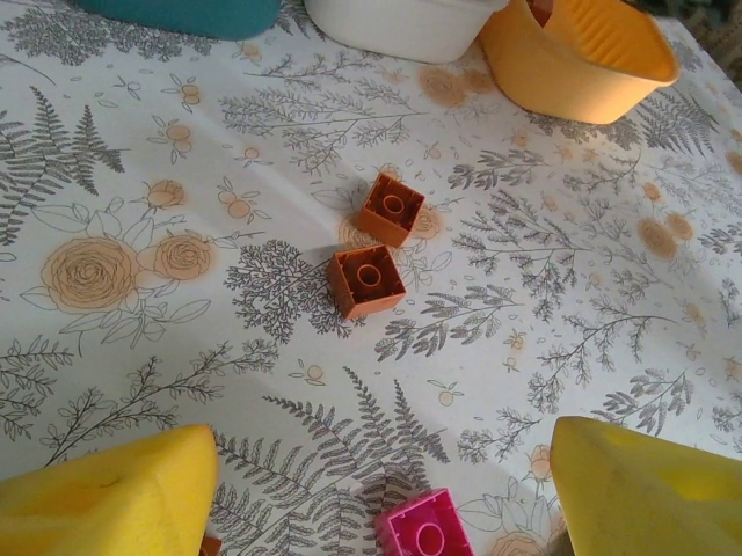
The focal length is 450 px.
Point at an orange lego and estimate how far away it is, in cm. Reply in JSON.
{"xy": [364, 278], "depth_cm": 24.6}
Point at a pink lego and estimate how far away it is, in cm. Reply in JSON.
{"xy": [421, 527], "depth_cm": 19.0}
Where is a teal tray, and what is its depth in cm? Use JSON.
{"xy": [230, 20], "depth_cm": 29.3}
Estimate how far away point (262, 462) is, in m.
0.202
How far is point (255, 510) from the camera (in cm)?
19.2
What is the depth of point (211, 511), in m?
0.187
